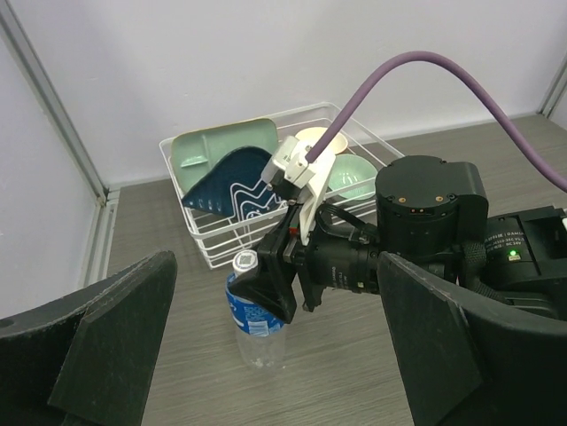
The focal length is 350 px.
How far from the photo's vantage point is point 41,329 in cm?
6.7

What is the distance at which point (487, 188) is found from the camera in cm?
72.3

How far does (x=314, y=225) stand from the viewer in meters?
0.302

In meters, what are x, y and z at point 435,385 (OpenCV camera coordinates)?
(0.042, 0.047, 0.096)

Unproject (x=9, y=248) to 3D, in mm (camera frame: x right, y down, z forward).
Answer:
(-381, 46, 476)

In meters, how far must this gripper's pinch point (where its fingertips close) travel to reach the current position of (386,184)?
0.130

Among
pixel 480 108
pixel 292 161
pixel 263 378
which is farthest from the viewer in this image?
pixel 480 108

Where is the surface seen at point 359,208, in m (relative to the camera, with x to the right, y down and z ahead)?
(0.142, -0.013, 0.663)

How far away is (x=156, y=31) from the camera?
0.632 meters

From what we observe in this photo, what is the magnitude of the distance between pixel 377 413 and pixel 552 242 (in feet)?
1.017

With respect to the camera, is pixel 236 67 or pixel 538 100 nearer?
pixel 236 67

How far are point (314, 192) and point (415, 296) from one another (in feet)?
0.551

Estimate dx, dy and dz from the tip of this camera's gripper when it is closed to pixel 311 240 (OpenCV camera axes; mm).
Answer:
(26, 4, 145)

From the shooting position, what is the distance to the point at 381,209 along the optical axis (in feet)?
0.822

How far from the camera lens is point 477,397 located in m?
0.076

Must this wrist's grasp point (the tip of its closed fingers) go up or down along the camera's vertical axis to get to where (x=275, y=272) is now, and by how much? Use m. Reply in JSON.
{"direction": "down", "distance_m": 0.030}

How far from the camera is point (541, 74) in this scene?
88.8cm

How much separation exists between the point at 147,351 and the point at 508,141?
0.961 metres

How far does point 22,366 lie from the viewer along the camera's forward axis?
0.200ft

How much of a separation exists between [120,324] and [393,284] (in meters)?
0.093

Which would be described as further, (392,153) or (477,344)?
(392,153)

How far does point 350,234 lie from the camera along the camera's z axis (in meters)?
0.294

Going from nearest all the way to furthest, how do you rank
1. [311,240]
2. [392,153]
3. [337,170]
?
[311,240]
[337,170]
[392,153]

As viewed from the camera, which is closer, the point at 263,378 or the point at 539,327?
the point at 539,327

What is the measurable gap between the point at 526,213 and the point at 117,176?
0.803 m

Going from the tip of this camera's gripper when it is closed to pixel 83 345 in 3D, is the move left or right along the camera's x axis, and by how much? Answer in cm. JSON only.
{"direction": "left", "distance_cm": 4.3}

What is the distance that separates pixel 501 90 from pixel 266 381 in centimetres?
91.1
